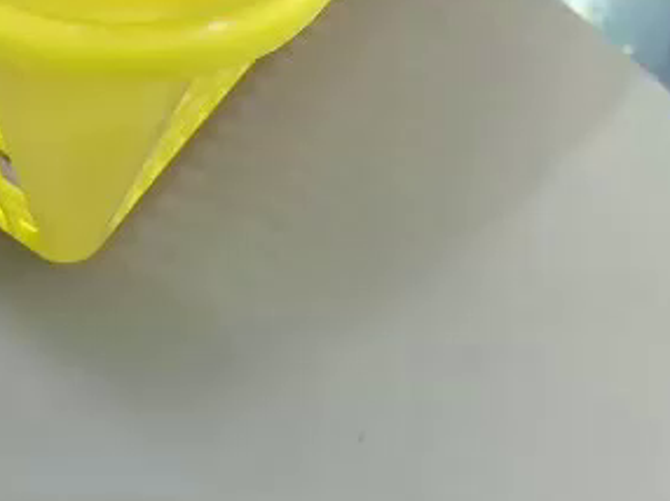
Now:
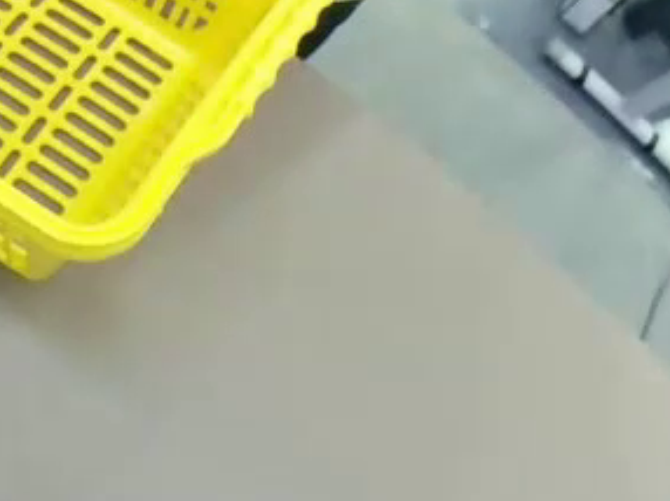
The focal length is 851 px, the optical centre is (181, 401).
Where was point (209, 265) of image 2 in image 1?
[378, 258]
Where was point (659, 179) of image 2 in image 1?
out of view
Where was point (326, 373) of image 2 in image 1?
[570, 455]
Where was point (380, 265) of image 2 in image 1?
[645, 276]
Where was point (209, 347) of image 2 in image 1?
[377, 403]
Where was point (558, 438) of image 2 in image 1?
out of view
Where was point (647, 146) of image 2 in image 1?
out of view
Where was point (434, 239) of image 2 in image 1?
out of view
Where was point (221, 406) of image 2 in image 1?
out of view
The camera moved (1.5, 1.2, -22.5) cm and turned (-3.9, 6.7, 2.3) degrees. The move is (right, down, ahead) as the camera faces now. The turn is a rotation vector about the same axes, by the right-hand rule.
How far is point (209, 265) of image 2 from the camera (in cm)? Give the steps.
In image 1: (378, 258)
Lens distortion: small
Corrected for the turn = (378, 258) rotated by (3.9, -6.7, -2.3) degrees = (270, 195)
Parallax in y = 195 - 265 = -70 px
Pixels from centre = 195 - 401 = -206 px
Depth = (focal length * move down - pixels from centre * move ahead) / parallax = (851 * 1.2 - (-206) * (-22.5)) / (-70) = (1021.2 - 4635) / (-70) = -3613.8 / (-70) = 51.6 cm
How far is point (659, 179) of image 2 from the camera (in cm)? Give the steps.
In image 1: out of view, so can't triangulate
Depth by eye: about 180.1 cm
